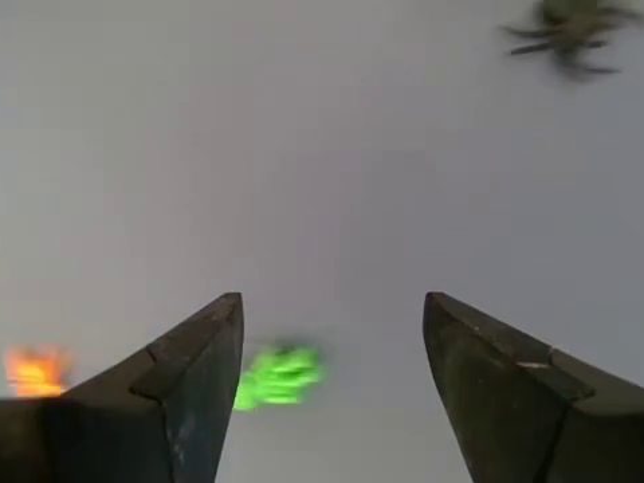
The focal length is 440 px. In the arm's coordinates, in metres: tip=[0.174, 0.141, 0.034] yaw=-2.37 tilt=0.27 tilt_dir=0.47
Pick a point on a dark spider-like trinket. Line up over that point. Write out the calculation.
Dark spider-like trinket: at (572, 24)
Where the gripper would land: (359, 259)
Error right in the picture ≈ 0.056 m
Error up in the picture ≈ 0.073 m
Picture right, in the arm's axes = (cos(yaw), sin(yaw)) = (cos(-2.37), sin(-2.37)) = (-0.717, -0.697)
Picture up, in the arm's axes = (-sin(yaw), cos(yaw)) = (0.697, -0.717)
Move = error right × picture right + error up × picture up = 0.056 × (-0.717, -0.697) + 0.073 × (0.697, -0.717) = (0.011, -0.091) m
New position = tip + move = (0.174, 0.141) + (0.011, -0.091) = (0.185, 0.050) m
Length of the move = √(0.011² + (-0.091)²) = 0.092 m
Lined up already (within 0.02 m)? 0.092 ≥ 0.02, so no
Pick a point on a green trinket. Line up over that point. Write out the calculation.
Green trinket: at (275, 376)
Where the gripper would land: (359, 259)
Error right in the picture ≈ -0.030 m
Error up in the picture ≈ -0.049 m
Picture right, in the arm's axes = (cos(yaw), sin(yaw)) = (cos(-2.37), sin(-2.37)) = (-0.717, -0.697)
Picture up, in the arm's axes = (-sin(yaw), cos(yaw)) = (0.697, -0.717)
Move = error right × picture right + error up × picture up = -0.030 × (-0.717, -0.697) + (-0.049) × (0.697, -0.717) = (-0.013, 0.056) m
New position = tip + move = (0.174, 0.141) + (-0.013, 0.056) = (0.161, 0.197) m
Length of the move = √((-0.013)² + 0.056²) = 0.057 m
Lined up already (within 0.02 m)? 0.057 ≥ 0.02, so no
